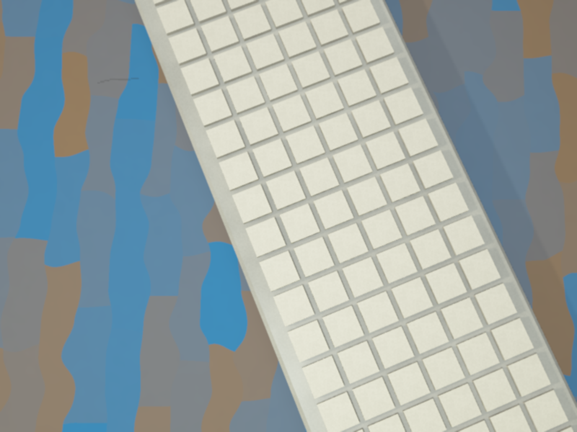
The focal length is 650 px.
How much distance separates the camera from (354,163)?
34.0 centimetres

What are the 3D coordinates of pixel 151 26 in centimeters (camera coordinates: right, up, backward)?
(-7.6, 10.5, -35.7)

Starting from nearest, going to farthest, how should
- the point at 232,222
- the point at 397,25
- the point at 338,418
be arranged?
the point at 338,418, the point at 232,222, the point at 397,25

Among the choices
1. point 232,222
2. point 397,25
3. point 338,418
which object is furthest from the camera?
point 397,25

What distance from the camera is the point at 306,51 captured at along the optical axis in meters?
0.353

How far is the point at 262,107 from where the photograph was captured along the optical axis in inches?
13.74

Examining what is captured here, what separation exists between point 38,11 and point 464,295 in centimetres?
28.6

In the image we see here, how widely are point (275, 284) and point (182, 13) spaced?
15.7 centimetres

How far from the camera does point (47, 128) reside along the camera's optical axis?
36.1 centimetres

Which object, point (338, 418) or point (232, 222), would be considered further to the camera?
point (232, 222)

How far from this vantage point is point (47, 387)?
1.099ft

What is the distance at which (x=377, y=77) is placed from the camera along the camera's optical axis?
349 mm

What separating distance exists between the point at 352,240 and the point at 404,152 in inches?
2.21

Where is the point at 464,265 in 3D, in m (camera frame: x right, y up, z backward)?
(0.090, -0.025, -0.331)

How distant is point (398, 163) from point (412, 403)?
0.404 feet

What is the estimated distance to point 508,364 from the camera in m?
0.324

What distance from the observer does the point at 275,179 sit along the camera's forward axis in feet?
1.111

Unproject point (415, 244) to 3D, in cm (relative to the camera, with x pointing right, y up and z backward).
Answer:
(6.5, -1.5, -33.3)

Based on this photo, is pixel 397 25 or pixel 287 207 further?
pixel 397 25

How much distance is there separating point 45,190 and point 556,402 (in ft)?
0.945

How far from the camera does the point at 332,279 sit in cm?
32.9

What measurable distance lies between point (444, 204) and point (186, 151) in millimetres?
143
